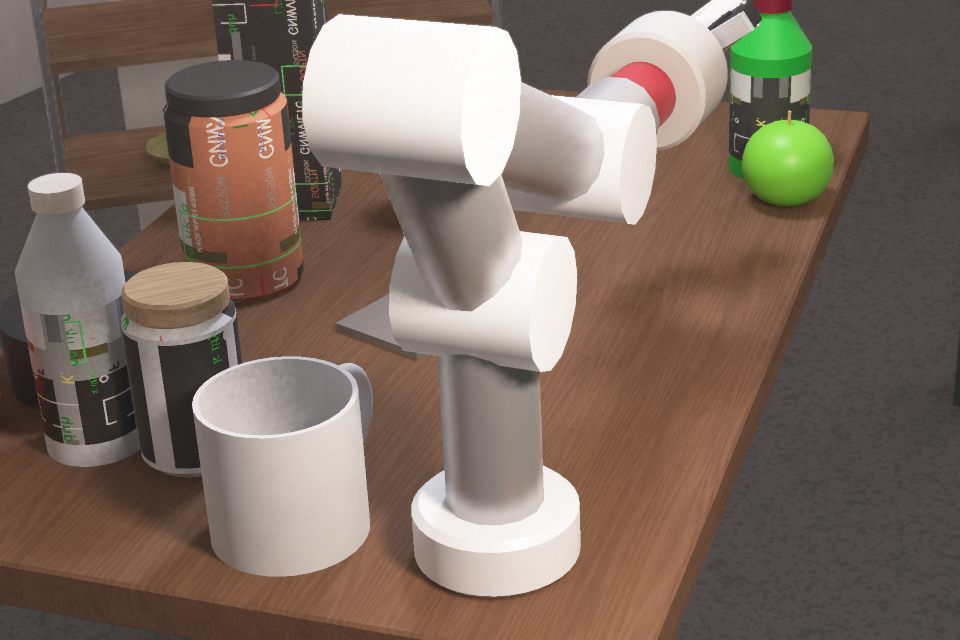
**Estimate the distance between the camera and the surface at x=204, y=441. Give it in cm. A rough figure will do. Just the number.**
93

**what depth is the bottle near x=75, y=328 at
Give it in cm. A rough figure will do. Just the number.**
101

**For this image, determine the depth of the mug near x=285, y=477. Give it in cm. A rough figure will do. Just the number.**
92

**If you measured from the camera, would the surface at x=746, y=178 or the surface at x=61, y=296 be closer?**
surface at x=61, y=296

